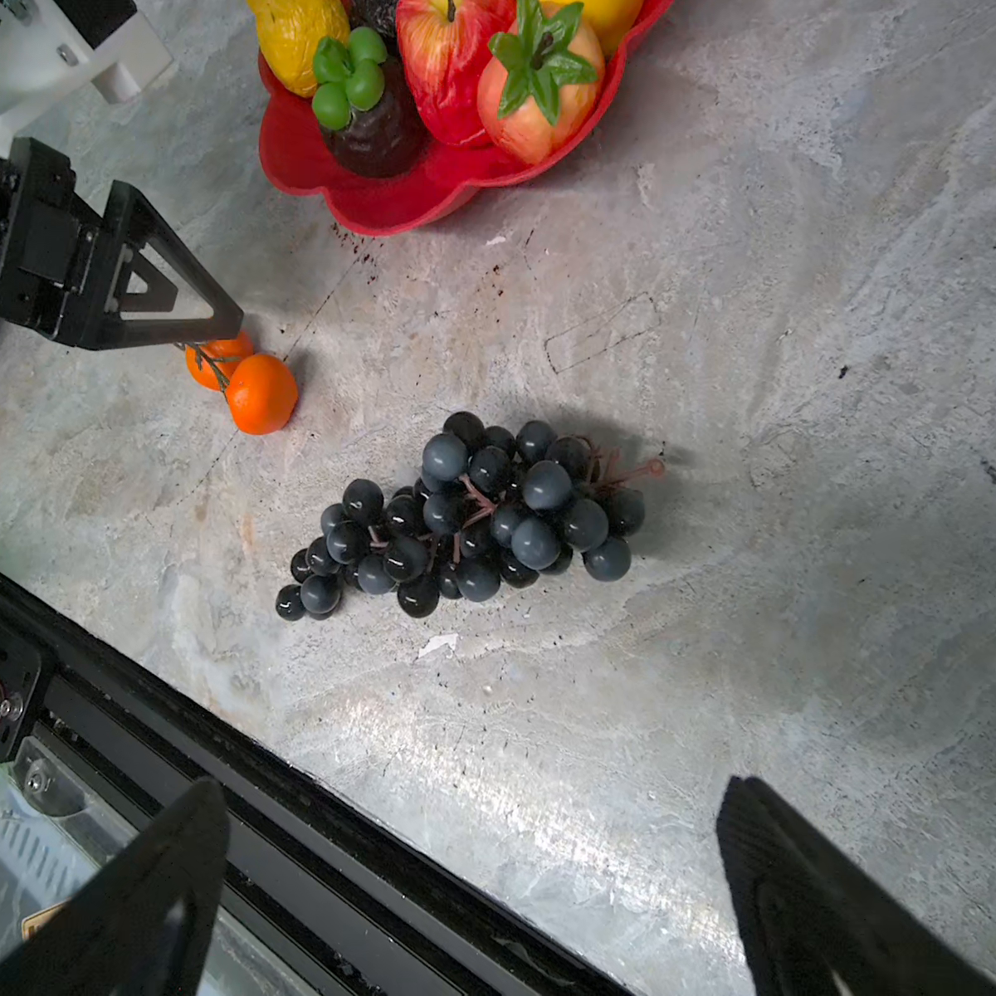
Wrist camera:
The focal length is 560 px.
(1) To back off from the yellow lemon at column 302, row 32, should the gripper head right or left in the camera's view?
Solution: Right
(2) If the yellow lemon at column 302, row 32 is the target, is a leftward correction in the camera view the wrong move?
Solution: No
